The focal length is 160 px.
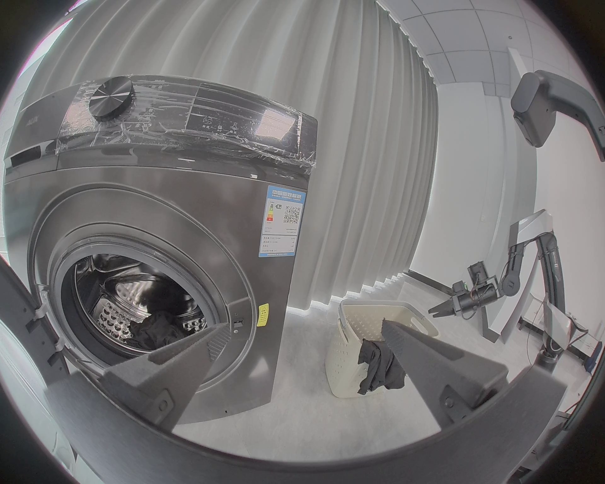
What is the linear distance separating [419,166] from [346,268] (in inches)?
51.92

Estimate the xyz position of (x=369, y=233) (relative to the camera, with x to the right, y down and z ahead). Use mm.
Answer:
(521, -64, 1218)

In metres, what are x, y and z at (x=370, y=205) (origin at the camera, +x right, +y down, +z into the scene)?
(0.469, -0.243, 1.054)

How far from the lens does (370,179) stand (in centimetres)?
100.8

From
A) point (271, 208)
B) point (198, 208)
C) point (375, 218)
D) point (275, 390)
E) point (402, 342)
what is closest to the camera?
point (402, 342)

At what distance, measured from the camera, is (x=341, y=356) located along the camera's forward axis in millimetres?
503

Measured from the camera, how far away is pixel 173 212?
16.9cm

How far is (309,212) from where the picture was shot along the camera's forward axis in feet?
2.853

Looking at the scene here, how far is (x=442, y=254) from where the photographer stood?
1.707m

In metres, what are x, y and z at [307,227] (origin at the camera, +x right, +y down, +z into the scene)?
(0.027, -0.079, 0.891)

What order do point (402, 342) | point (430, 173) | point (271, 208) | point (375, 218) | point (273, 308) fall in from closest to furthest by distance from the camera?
1. point (402, 342)
2. point (271, 208)
3. point (273, 308)
4. point (375, 218)
5. point (430, 173)

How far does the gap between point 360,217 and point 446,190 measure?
1643mm

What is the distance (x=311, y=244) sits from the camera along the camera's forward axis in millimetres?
913

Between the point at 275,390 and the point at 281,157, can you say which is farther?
the point at 275,390

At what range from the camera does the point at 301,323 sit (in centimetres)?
92.0

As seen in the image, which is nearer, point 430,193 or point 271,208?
point 271,208

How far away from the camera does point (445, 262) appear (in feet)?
5.498

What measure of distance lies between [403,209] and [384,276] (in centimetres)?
70.6

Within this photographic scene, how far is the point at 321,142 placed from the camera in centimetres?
77.0

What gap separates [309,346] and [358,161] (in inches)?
42.13

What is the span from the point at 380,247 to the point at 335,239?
2.017 ft

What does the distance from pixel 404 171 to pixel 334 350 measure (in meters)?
1.407

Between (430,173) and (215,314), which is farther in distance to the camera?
(430,173)
